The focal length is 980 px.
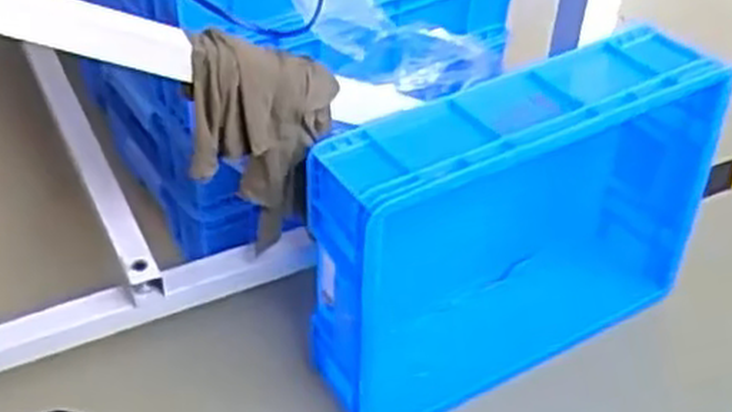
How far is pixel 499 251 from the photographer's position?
1.085 m

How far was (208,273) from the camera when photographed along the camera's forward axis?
0.935m

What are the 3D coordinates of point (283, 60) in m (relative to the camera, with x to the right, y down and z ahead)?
(-0.067, -0.117, 0.782)

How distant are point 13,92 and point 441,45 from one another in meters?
0.709

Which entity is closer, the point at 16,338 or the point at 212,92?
the point at 212,92

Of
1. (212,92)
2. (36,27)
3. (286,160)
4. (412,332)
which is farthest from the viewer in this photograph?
(412,332)

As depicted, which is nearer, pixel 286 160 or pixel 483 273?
pixel 286 160

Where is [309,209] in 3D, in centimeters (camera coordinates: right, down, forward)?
(-5.1, 0.3, 86.4)

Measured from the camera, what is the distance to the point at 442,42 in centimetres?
100.6

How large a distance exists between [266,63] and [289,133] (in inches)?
2.91

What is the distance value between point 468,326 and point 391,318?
90mm

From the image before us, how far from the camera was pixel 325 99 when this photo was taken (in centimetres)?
82.0

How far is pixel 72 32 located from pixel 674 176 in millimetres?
625

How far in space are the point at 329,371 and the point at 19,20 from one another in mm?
467

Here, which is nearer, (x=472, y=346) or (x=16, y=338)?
(x=16, y=338)

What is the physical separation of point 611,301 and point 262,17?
0.486 m

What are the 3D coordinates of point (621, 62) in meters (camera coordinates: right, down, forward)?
(0.241, -0.138, 0.960)

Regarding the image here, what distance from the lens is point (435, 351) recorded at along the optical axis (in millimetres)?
1002

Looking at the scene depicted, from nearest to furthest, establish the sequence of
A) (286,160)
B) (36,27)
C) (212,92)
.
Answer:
(36,27) → (212,92) → (286,160)

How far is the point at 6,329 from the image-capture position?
0.862 meters

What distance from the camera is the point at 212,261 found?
93.8 cm

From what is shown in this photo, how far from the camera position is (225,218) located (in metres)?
1.038

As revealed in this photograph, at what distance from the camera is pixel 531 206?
107.9 cm
